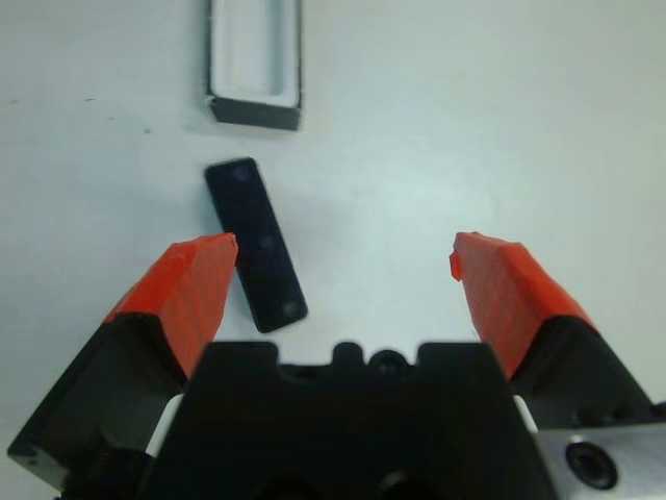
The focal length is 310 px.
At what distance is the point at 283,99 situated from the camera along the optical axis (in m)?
0.16

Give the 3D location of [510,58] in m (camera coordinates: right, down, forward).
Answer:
(0.124, -0.156, 0.228)

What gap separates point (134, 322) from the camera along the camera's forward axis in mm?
70

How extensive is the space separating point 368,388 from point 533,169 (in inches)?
9.49

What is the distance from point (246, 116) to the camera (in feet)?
0.55

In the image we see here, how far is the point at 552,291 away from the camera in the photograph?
77 mm

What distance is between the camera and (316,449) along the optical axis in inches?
1.76

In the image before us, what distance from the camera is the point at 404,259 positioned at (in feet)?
0.65

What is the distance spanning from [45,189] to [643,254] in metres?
0.41

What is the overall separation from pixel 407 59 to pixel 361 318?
0.564 feet

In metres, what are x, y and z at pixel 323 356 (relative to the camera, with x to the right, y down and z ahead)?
(-0.012, 0.051, 0.181)

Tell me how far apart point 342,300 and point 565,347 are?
126 mm

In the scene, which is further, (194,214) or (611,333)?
(611,333)

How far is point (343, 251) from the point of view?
0.615ft

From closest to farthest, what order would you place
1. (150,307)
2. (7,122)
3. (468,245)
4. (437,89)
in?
(150,307) < (468,245) < (7,122) < (437,89)

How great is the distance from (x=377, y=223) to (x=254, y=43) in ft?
0.41

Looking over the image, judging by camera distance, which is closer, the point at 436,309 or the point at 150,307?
the point at 150,307

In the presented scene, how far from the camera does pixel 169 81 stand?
167mm

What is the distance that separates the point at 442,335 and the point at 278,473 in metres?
0.18

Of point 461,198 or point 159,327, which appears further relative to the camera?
point 461,198

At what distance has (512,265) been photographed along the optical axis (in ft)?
0.29

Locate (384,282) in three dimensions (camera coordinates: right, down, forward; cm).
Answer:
(2.6, 0.8, 19.3)

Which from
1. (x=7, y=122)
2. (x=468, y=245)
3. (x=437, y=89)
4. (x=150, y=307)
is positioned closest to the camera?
(x=150, y=307)
